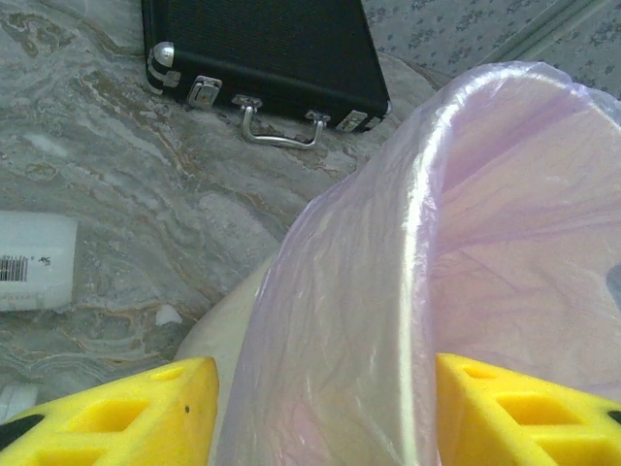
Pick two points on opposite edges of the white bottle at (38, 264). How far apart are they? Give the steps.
True span ≈ 6.3 cm
Edges: (38, 214), (38, 309)
Span in pixels = 309 - 214 = 95 px
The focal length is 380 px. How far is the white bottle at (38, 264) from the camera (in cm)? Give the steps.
Depth = focal length × true span / span in pixels = 380 × 6.3 / 95 = 25.2 cm
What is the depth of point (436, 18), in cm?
64.4
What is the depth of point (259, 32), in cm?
41.7
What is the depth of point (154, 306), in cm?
32.6
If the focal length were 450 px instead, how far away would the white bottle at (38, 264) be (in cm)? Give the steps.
Depth = focal length × true span / span in pixels = 450 × 6.3 / 95 = 29.8 cm
